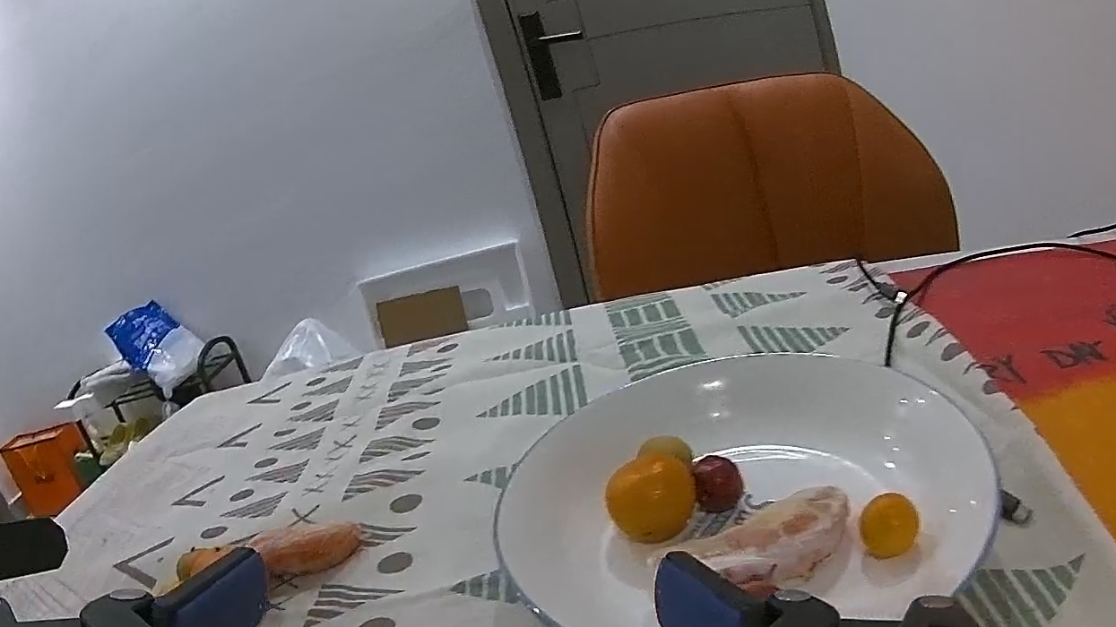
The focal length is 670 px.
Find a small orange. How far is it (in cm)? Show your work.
Pixel: (650, 494)
Edges: (605, 498), (695, 498)
Size in pixels = 695 - 605 = 90 px
Physical size ~ 3.7 cm
Depth = focal length * physical size / size in pixels = 670 * 3.7 / 90 = 27.5 cm
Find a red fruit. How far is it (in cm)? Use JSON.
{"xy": [719, 478], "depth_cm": 26.6}
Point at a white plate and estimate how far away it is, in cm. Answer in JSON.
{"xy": [804, 422], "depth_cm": 28.8}
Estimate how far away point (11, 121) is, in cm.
176.0
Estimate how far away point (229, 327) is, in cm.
197.6
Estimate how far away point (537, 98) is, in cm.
155.1
